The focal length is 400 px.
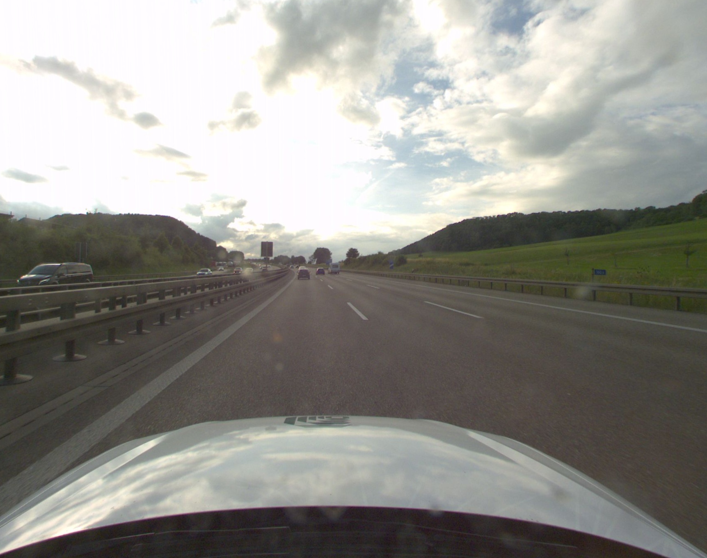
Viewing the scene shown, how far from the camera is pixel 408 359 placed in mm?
6663

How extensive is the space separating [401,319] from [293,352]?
17.5 ft

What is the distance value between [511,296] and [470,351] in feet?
46.6

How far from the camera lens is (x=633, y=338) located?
8.74 metres

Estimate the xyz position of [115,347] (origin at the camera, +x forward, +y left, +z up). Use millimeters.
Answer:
(7076, 4502, -1273)

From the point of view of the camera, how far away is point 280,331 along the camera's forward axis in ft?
30.7

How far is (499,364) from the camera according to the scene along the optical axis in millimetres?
6401

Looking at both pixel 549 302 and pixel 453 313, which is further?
pixel 549 302

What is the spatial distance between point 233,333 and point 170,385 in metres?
4.07

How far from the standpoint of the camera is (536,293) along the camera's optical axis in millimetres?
22101

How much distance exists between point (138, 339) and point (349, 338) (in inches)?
174

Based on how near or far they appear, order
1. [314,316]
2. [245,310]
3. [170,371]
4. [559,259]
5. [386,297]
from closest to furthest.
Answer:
[170,371] < [314,316] < [245,310] < [386,297] < [559,259]

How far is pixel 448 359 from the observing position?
6748 mm

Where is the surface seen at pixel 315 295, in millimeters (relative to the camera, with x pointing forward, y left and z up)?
(21664, 2209, -889)

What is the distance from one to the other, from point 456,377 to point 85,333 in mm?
5588

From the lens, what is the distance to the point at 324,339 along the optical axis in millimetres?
8370

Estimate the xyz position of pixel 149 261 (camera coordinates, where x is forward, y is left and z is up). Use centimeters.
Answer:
(7161, 3886, 324)

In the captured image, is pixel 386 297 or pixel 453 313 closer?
pixel 453 313

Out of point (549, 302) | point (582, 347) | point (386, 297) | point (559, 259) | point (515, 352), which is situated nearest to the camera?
point (515, 352)

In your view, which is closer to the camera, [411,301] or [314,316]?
[314,316]

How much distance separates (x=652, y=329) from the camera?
9.90m

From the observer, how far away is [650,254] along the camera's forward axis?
235 feet

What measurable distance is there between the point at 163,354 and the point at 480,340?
6132 millimetres
